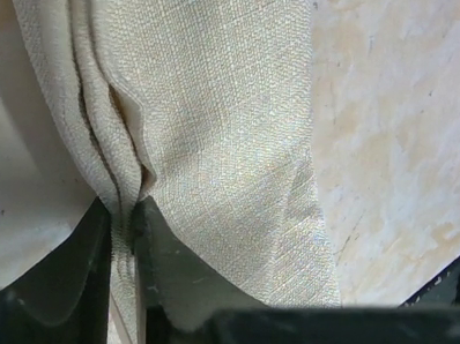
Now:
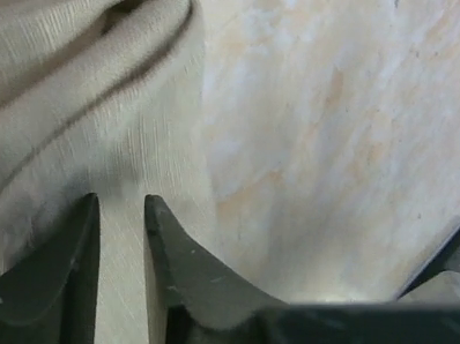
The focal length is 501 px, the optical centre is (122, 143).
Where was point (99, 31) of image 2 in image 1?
out of view
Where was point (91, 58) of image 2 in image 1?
out of view
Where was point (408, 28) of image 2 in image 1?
out of view
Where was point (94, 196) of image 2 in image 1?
moved
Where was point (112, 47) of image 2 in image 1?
out of view
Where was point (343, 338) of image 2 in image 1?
on the gripper
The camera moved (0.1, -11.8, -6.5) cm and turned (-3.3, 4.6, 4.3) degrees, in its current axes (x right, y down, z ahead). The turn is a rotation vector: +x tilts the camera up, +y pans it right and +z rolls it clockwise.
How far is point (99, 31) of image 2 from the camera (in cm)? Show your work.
In image 1: out of view, so can't triangulate
Estimated depth ≈ 13.9 cm
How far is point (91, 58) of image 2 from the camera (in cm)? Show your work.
In image 1: out of view, so can't triangulate
Estimated depth ≈ 13.2 cm
